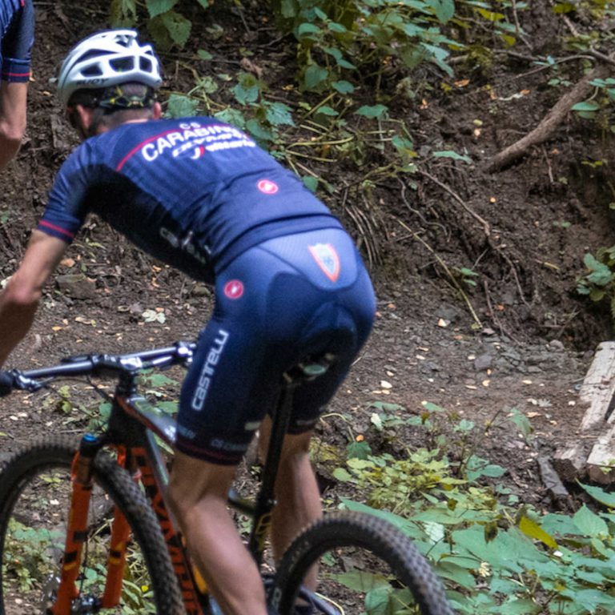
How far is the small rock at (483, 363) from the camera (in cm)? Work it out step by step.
Opposite edges: (474, 362), (492, 362)
True size: about 11.3 cm
Size in pixels = 492 - 474 = 18 px
Focal length: about 2070 px
Depth = focal length * true size / size in pixels = 2070 * 11.3 / 18 = 1299.5 cm
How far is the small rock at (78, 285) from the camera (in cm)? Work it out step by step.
Opposite edges: (57, 286), (96, 286)
True size: about 22.9 cm
Size in pixels = 96 - 57 = 39 px
Depth = focal length * true size / size in pixels = 2070 * 22.9 / 39 = 1215.5 cm
